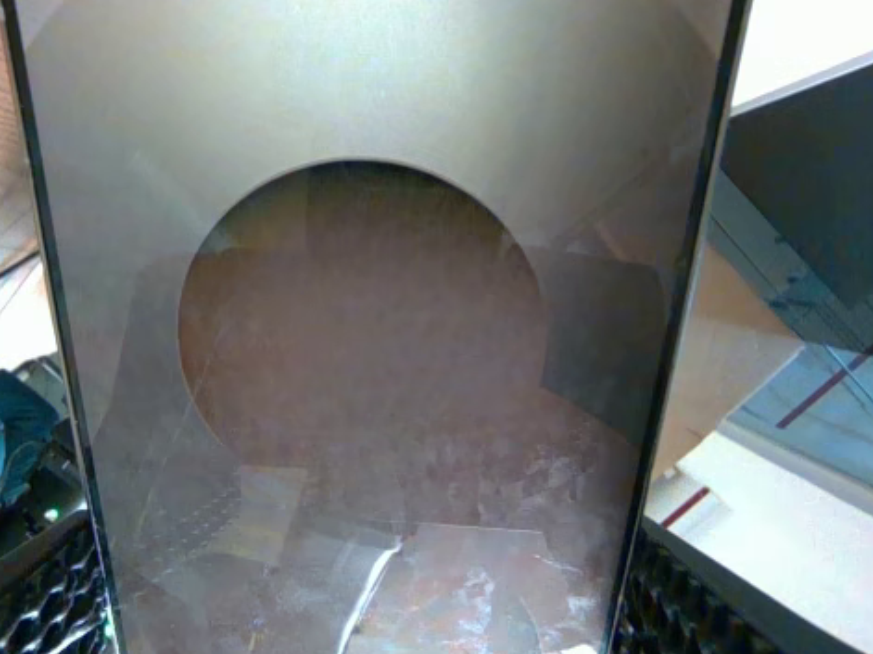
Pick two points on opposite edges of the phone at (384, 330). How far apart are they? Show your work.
Actual size ≈ 7.9 cm
Opposite edges: (58, 330), (677, 330)
Apparent size = 677 − 58 = 619 px
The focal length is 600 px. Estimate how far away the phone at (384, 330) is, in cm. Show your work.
Distance from the camera = focal length × actual size ÷ apparent size = 600 × 7.9 ÷ 619 = 7.7 cm
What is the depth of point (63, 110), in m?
0.068
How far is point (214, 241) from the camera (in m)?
0.073
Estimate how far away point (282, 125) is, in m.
0.069
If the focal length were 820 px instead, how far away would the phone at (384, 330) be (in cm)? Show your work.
Distance from the camera = focal length × actual size ÷ apparent size = 820 × 7.9 ÷ 619 = 10.5 cm
